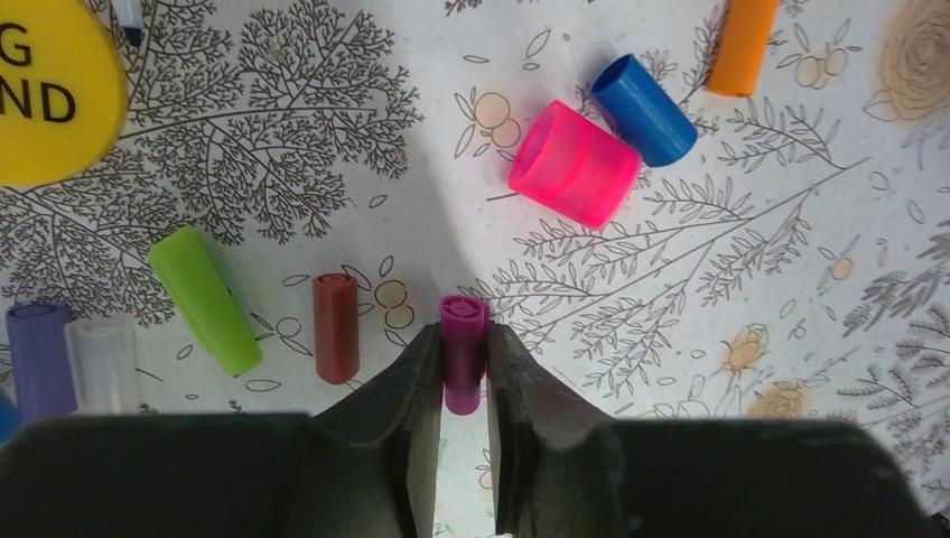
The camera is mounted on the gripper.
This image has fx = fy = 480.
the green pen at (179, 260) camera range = 12.1 centimetres.
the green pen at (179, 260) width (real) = 1.3 centimetres.
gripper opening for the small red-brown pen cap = 1.2 centimetres.
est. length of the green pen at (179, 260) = 4.1 centimetres.
